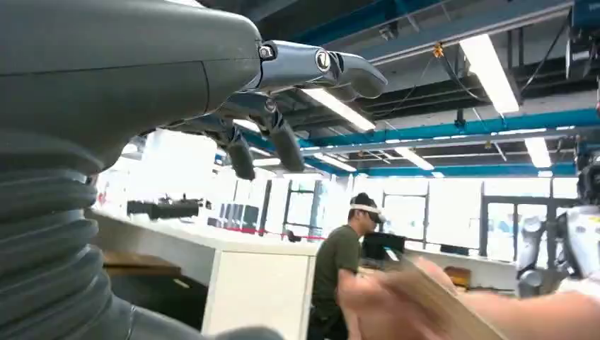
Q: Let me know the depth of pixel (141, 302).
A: 0.588 metres.
